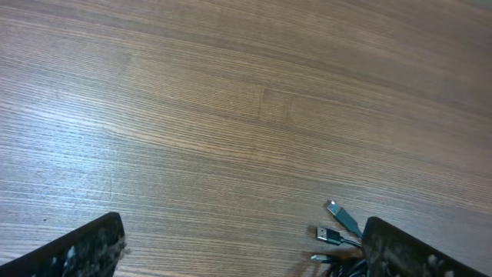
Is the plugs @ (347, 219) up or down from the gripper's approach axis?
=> down
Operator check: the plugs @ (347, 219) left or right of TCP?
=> right
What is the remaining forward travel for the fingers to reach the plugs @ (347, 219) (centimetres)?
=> about 14.8 centimetres
